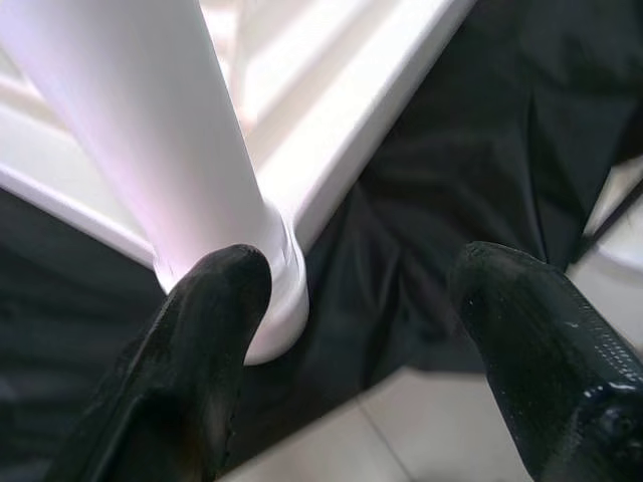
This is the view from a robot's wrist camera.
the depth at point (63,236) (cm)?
21.4 cm, roughly.

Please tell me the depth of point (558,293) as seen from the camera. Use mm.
Estimated at 67 mm.

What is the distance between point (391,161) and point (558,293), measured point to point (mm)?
The distance is about 175 mm.

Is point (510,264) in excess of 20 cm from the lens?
no

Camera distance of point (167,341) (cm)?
Depth: 6.1 cm.

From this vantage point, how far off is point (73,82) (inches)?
That's 3.3 in.

